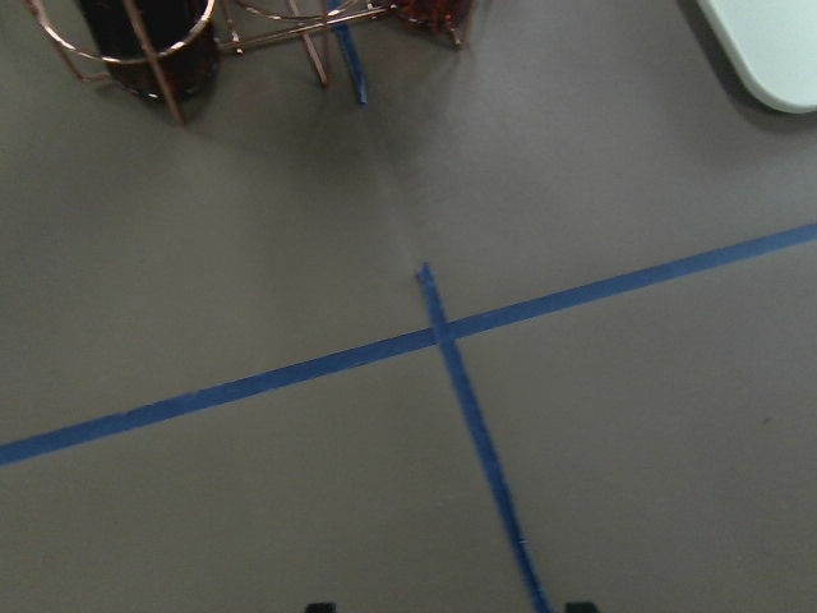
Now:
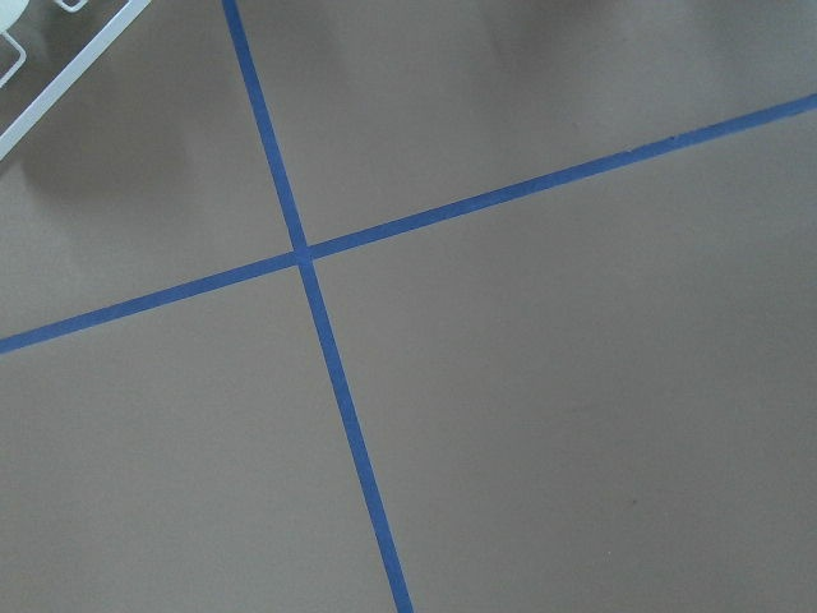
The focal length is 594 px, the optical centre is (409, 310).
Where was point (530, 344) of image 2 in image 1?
out of view
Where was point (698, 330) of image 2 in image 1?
out of view
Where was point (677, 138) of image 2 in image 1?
[199, 394]
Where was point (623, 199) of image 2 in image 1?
[109, 482]
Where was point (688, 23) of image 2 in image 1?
[238, 243]
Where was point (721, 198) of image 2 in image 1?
[248, 481]
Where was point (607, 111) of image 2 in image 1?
[109, 355]
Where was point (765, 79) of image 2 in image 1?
[328, 318]
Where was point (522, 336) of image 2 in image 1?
out of view
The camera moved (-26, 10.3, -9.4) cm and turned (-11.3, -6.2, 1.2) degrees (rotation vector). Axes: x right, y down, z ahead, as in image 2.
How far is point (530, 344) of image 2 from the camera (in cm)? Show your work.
Match in image 1: out of view, so can't triangulate
Depth ~ 40.0 cm
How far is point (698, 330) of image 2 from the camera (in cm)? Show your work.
Match in image 1: out of view, so can't triangulate
Depth ~ 39.7 cm
